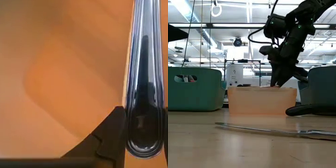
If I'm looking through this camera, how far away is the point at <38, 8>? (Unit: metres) 0.224 meters.
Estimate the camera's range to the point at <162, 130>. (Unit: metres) 0.097 meters.
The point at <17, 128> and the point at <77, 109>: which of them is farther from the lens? The point at <17, 128>.
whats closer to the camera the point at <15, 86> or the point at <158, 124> The point at <158, 124>.
